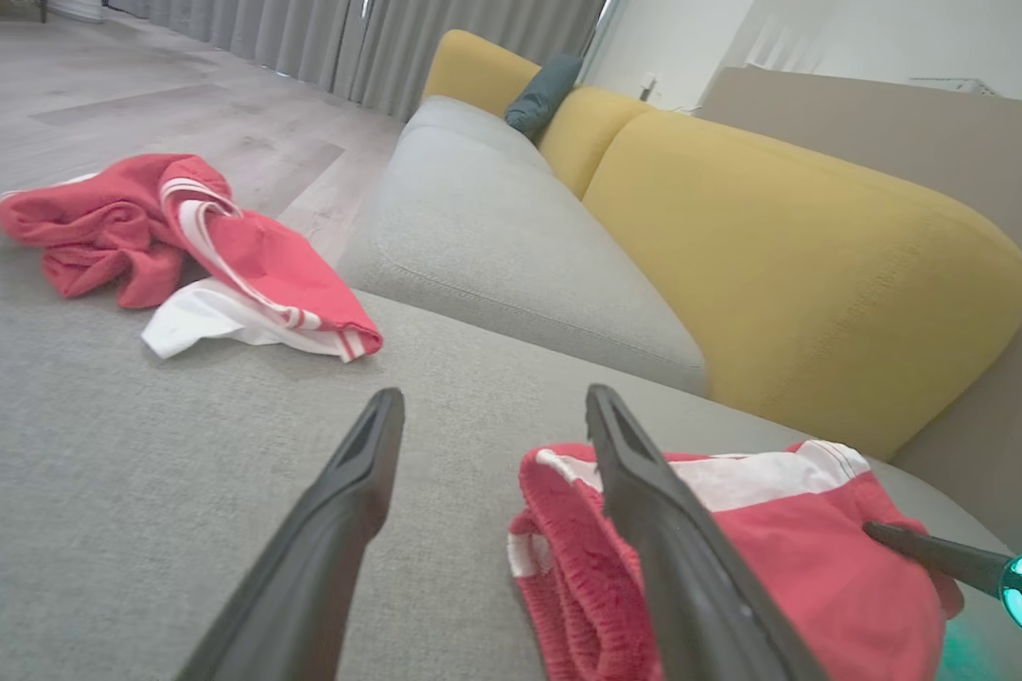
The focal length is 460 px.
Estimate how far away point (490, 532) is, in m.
0.230
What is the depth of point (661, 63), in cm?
204.3
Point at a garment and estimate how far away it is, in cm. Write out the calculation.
Position in the image: (115, 223)
Opposite edges: (57, 184), (353, 358)
Apparent size = √((353 - 57)² + (358 - 184)²) = 343 px
Actual size ≈ 19.6 cm
Depth = focal length · actual size / apparent size = 460 · 19.6 / 343 = 26.3 cm
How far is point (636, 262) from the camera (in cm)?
110.0
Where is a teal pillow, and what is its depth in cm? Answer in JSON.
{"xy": [532, 110], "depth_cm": 220.9}
